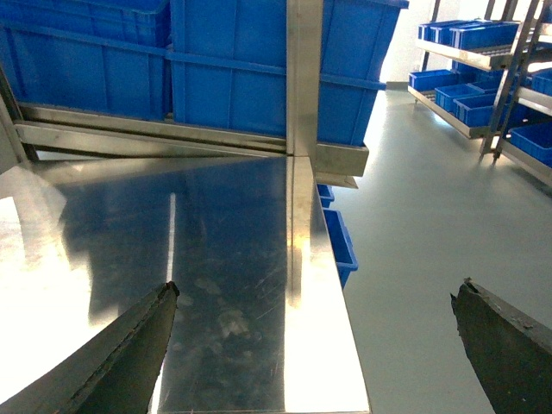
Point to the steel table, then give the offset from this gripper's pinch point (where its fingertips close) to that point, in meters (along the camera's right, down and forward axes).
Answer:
(216, 260), offset (-0.092, 0.037, 0.349)

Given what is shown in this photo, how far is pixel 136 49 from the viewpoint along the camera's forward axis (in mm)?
757

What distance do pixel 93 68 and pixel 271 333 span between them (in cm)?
75.5

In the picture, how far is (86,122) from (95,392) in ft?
2.736

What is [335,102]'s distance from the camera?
2.557 feet

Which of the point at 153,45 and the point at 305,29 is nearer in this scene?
the point at 305,29

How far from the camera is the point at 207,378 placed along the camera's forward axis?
30.3cm

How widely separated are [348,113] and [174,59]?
0.396m

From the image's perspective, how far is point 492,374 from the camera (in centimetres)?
8.4

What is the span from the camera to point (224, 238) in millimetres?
492

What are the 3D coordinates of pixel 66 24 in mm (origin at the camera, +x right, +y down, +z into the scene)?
(-459, -407, 738)

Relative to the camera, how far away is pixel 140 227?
0.516 metres

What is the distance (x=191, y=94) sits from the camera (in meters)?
0.768

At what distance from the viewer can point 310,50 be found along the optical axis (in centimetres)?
64.5

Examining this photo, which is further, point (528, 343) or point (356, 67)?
point (356, 67)

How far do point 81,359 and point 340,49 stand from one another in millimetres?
770

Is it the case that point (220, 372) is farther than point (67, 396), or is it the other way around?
point (220, 372)

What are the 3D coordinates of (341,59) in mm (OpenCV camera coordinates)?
(129, -330, 732)
